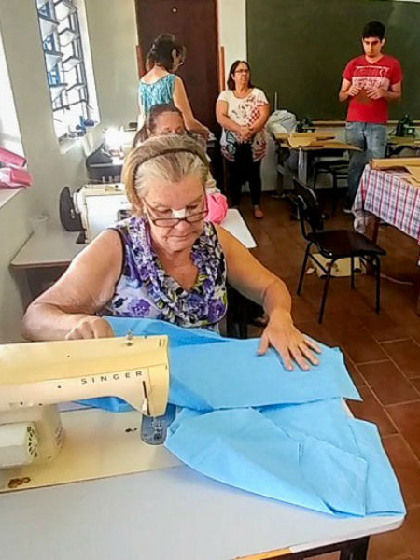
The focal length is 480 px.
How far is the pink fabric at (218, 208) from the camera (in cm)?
222.9
